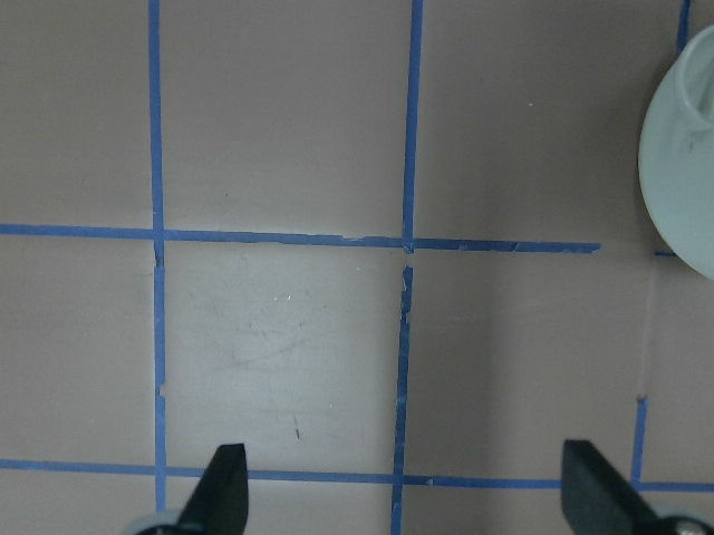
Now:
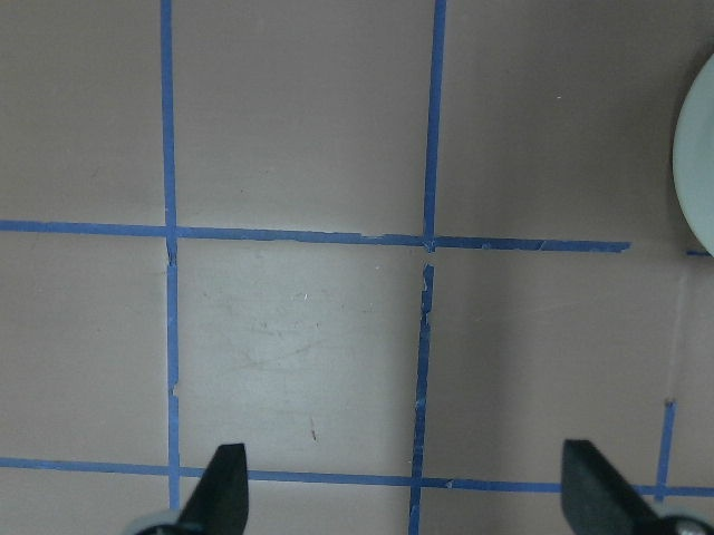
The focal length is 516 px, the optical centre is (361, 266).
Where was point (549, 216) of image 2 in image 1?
[523, 219]
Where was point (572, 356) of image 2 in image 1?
[548, 354]
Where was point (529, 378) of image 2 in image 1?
[506, 376]
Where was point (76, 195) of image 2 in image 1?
[66, 199]
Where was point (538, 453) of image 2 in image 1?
[516, 449]
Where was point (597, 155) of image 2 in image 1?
[567, 160]
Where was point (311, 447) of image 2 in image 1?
[295, 445]
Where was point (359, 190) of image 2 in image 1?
[341, 193]
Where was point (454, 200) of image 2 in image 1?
[432, 203]
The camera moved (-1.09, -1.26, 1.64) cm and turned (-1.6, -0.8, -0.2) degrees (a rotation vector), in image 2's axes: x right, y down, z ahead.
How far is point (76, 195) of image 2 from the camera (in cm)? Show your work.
In image 1: (66, 199)
Lens distortion: small
With the camera's turn undone = (66, 199) rotated by (1.6, 0.8, 0.2) degrees = (75, 184)
Disparity in y = 184 - 195 = -11 px
Pixels from centre = 184 - 266 = -82 px
Depth = (focal length * move down - pixels from centre * move ahead) / disparity = (516 * (-1.26) - (-82) * 1.64) / (-11) = (-650.16 - (-134.48)) / (-11) = -515.68 / (-11) = 46.9 cm
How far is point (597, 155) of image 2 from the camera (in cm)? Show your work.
In image 1: (567, 160)
Lens distortion: small
With the camera's turn undone = (567, 160) rotated by (1.6, 0.8, 0.2) degrees = (577, 145)
Disparity in x = 577 - 597 = -20 px
Pixels from centre = 577 - 361 = 216 px
Depth = (focal length * move right - pixels from centre * move ahead) / disparity = (516 * (-1.09) - 216 * 1.64) / (-20) = (-562.44 - 354.24) / (-20) = -916.68 / (-20) = 45.8 cm
